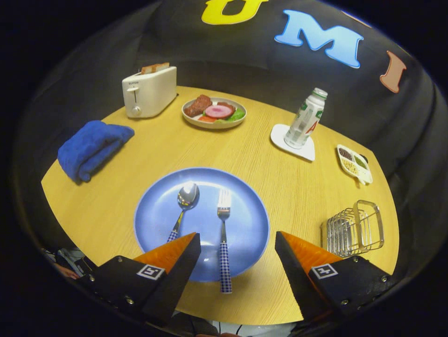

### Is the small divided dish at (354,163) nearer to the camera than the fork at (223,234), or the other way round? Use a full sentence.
Of the fork at (223,234) and the small divided dish at (354,163), the lower depth value goes to the fork.

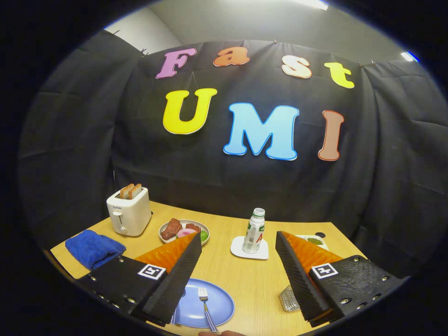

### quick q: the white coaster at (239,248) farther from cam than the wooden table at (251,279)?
yes

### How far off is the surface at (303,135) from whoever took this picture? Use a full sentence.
In this image, the depth of the surface at (303,135) is roughly 26.6 in.

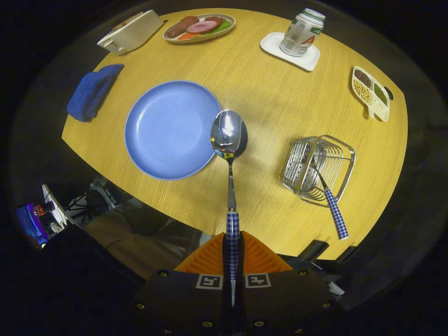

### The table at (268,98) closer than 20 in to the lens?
yes

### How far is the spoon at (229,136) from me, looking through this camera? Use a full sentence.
The spoon at (229,136) has a depth from the camera of 5.9 in.

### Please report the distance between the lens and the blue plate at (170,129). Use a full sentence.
Along the camera's viewing axis, the blue plate at (170,129) is 11.0 in out.

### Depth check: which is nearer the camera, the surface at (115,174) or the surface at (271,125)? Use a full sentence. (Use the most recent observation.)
Of the surface at (115,174) and the surface at (271,125), the shallower in depth is the surface at (271,125).

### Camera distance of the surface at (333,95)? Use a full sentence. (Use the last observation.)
The surface at (333,95) has a depth from the camera of 9.6 in.

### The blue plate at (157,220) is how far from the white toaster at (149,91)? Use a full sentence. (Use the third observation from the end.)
The estimated distance from the blue plate at (157,220) to the white toaster at (149,91) is 15.1 in.

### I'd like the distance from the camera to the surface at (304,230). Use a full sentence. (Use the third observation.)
The range from the camera to the surface at (304,230) is 11.0 in.

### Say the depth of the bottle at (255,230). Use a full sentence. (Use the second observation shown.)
Along the camera's viewing axis, the bottle at (255,230) is 17.4 in out.

